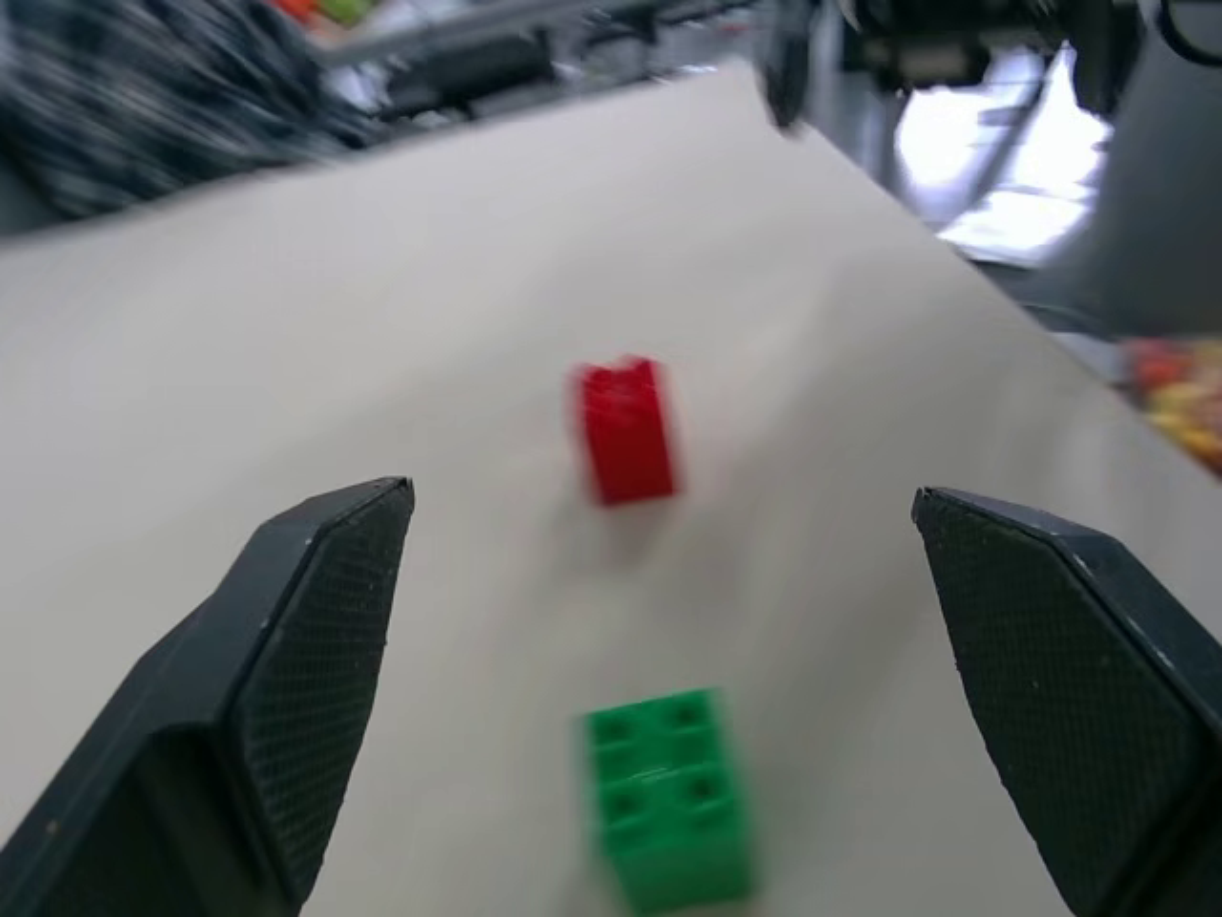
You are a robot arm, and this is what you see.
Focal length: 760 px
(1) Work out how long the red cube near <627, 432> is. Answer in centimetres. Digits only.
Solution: 5.0
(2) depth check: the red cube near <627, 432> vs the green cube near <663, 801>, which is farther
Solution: red cube
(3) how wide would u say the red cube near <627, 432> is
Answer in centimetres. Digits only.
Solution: 2.9
